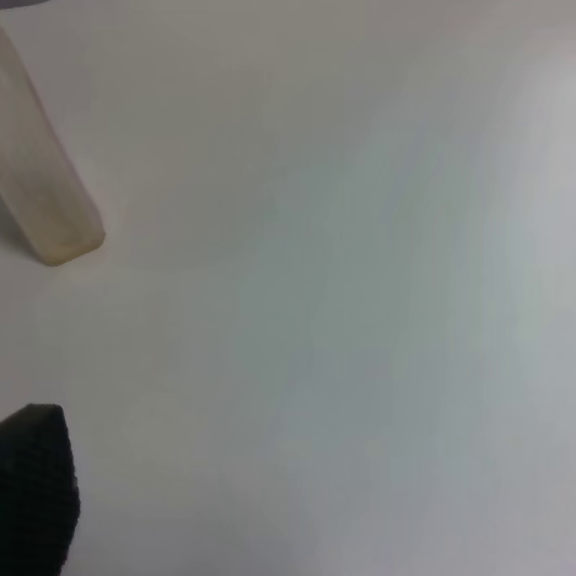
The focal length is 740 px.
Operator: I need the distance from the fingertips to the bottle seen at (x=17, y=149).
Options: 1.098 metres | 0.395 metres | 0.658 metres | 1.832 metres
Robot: 0.395 metres
